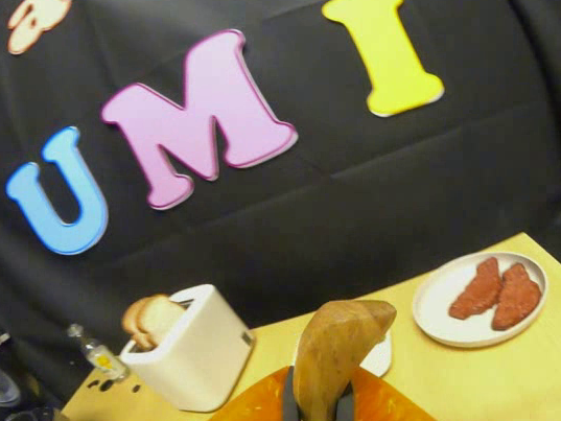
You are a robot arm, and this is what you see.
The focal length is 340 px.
Query: Distance of point column 56, row 272 from the lens?
Result: By my estimate, point column 56, row 272 is 29.7 inches from the camera.
Query: Distance of point column 44, row 119 from the lens?
Result: By my estimate, point column 44, row 119 is 25.6 inches from the camera.
Query: Distance of point column 443, row 334 from the lens?
Result: By my estimate, point column 443, row 334 is 14.6 inches from the camera.
Query: Distance of point column 133, row 15 from the lens?
Result: By my estimate, point column 133, row 15 is 22.9 inches from the camera.
Query: Distance of point column 309, row 204 from the lens?
Result: By my estimate, point column 309, row 204 is 26.1 inches from the camera.
Query: Distance of point column 466, row 405 from the lens?
Result: By my estimate, point column 466, row 405 is 10.1 inches from the camera.
Query: how far away is point column 91, row 9 from the camera in this shot
Result: The range from the camera to point column 91, row 9 is 22.7 inches.
Query: If you measured straight from point column 309, row 204 to point column 44, row 119 with a ruler, what would you get?
Result: The real-world distance between point column 309, row 204 and point column 44, row 119 is approximately 27.3 inches.
